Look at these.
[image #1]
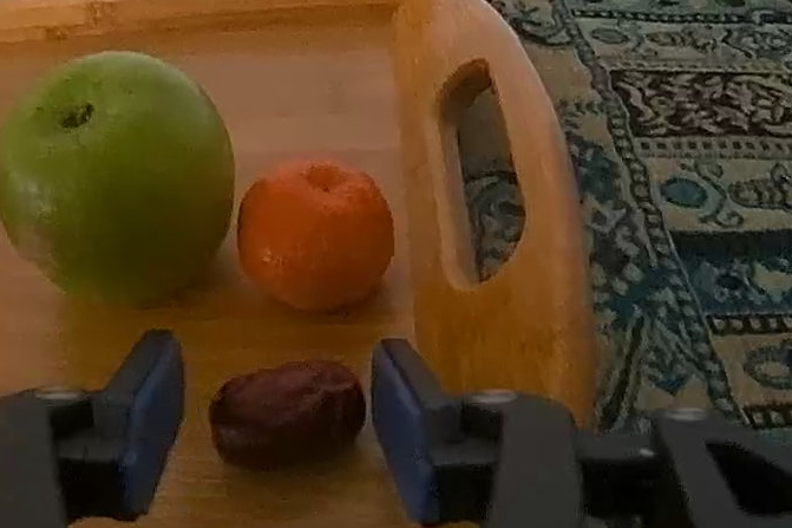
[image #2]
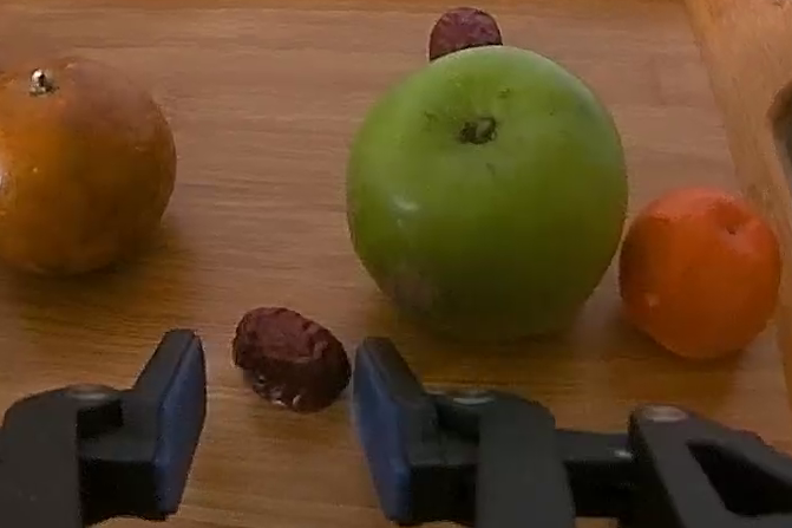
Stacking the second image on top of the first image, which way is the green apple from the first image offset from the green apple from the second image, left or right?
Left
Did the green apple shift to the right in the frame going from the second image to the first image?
No
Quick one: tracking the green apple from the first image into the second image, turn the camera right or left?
Right
